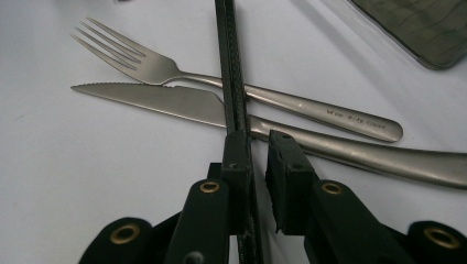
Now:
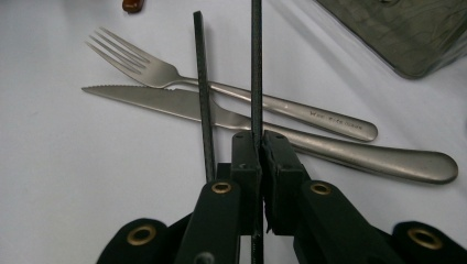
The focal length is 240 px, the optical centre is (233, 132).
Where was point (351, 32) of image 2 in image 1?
[368, 17]
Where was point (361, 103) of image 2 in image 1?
[383, 99]
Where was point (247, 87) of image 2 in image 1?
[254, 82]
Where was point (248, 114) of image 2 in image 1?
[258, 114]
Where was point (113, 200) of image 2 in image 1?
[113, 214]
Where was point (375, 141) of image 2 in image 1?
[400, 142]
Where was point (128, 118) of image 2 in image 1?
[124, 120]
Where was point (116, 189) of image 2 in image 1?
[115, 202]
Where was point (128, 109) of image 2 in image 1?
[124, 110]
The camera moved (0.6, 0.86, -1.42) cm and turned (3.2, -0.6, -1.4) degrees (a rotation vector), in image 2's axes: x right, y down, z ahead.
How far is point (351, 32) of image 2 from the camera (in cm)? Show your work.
In image 1: (368, 17)
Lens distortion: small
With the camera's turn undone = (368, 17) rotated by (-3.2, 0.6, 1.4) degrees = (371, 36)
Parallax in x = 371 − 351 = 20 px
Pixels from centre = 371 − 233 = 138 px
Depth = (focal length × move right − pixels from centre × move ahead) ÷ parallax = (240 × 0.6 − 138 × (-1.42)) ÷ 20 = (144 − (-195.96)) ÷ 20 = 339.96 ÷ 20 = 17.0 cm
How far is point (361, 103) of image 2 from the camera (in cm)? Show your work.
In image 1: (383, 99)
Lens distortion: small
With the camera's turn undone = (383, 99) rotated by (-3.2, 0.6, 1.4) degrees = (386, 116)
Parallax in x = 386 − 361 = 25 px
Pixels from centre = 386 − 233 = 153 px
Depth = (focal length × move right − pixels from centre × move ahead) ÷ parallax = (240 × 0.6 − 153 × (-1.42)) ÷ 25 = (144 − (-217.26)) ÷ 25 = 361.26 ÷ 25 = 14.5 cm
